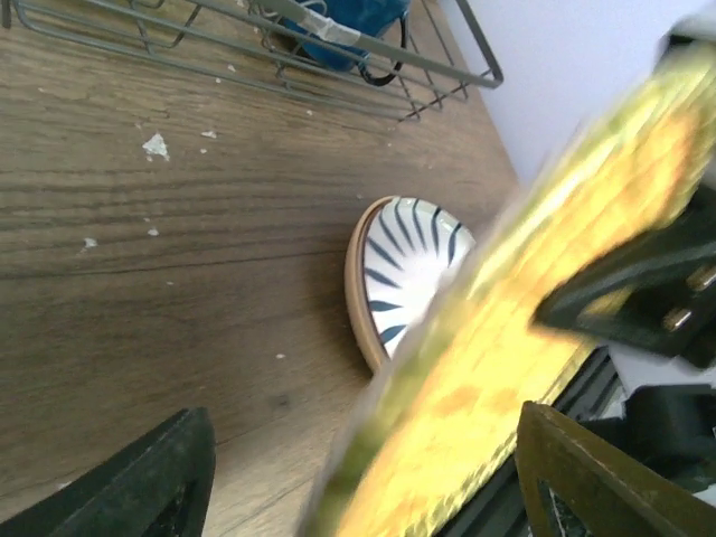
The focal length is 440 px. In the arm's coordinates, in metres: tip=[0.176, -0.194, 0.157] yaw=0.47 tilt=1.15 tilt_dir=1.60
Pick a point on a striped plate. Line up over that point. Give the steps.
Striped plate: pixel (406, 243)
Where the gripper would land: (365, 432)
Offset right in the image: about 0.168 m
Offset up in the image: about 0.193 m
Image right, in the arm's axes = (cos(yaw), sin(yaw)) = (cos(0.47), sin(0.47)) = (0.892, 0.453)
Image up, in the arm's axes = (-sin(yaw), cos(yaw)) = (-0.453, 0.892)
Move = offset right * image right + offset up * image up = 0.168 * (0.892, 0.453) + 0.193 * (-0.453, 0.892) = (0.062, 0.248) m
New position = tip + move = (0.176, -0.194) + (0.062, 0.248) = (0.238, 0.054) m
Length of the move = sqrt(0.062^2 + 0.248^2) = 0.256 m
Already lined up (within 0.02 m)? 0.256 >= 0.02, so no
